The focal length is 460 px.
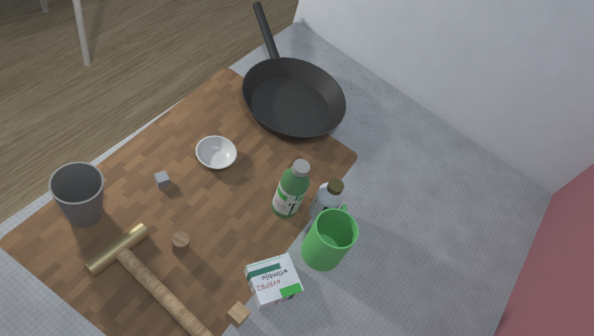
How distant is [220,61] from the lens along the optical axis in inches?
85.67

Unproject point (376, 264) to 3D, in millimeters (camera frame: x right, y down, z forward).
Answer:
(153, 186, 891)

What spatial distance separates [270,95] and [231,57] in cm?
122.1

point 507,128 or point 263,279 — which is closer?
point 263,279

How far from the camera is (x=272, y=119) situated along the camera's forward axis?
3.382ft

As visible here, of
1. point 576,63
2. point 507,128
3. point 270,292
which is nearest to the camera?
point 270,292

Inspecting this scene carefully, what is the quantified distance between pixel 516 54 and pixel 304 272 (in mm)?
631

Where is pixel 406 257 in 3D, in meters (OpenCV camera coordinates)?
(0.217, 0.177, 0.916)

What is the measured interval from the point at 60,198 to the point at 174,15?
1.730 m

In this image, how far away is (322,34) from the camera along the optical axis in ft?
4.061

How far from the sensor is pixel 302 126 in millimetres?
1040

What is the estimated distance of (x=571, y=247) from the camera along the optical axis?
2.691 feet

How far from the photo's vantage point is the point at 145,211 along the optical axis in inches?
33.07

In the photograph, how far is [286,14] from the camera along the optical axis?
249.5 centimetres

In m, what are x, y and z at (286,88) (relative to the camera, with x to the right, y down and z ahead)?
(-0.024, -0.189, 1.096)

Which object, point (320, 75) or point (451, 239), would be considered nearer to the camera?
point (451, 239)

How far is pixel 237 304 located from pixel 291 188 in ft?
0.706

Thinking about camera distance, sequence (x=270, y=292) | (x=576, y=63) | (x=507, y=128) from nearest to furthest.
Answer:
(x=270, y=292) < (x=576, y=63) < (x=507, y=128)

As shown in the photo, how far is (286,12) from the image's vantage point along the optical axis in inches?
98.50

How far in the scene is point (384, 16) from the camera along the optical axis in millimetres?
1096

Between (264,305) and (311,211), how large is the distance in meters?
0.215

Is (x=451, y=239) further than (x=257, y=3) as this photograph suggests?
No

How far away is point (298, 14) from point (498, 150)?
2.049ft
